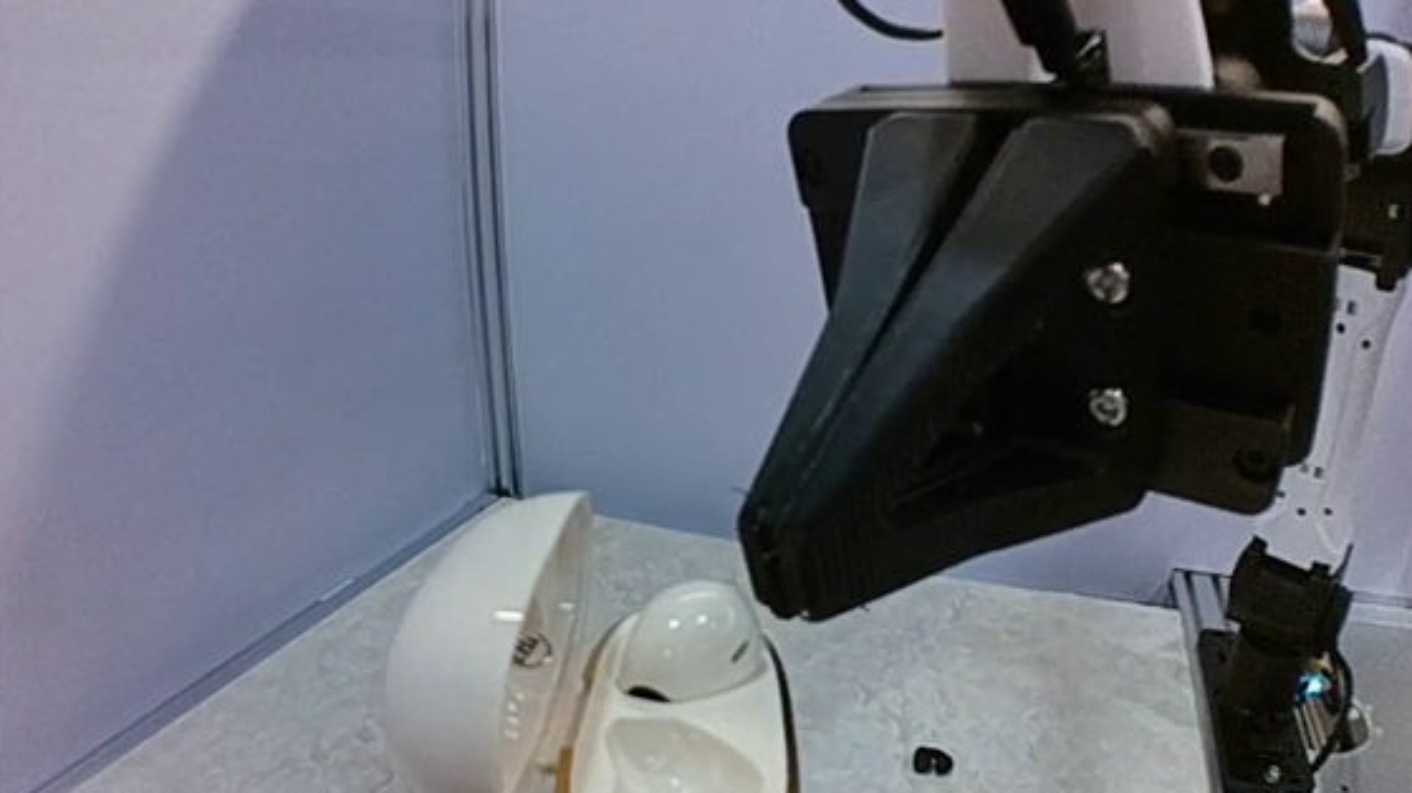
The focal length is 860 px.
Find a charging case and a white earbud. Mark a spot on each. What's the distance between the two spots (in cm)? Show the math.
Charging case: pixel (660, 728), depth ≈ 8.4 cm
White earbud: pixel (695, 647), depth ≈ 9.4 cm
Offset in the image plane ≈ 0.7 cm
Depth offset = 9.4 - 8.4 = 1.0 cm
Straight-line distance = √(offset in the image plane² + depth offset²) = √(0.7² + 1.0²) = 1.2 cm
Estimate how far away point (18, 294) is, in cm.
44.7
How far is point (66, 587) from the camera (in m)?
0.500
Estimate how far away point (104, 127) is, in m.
0.487
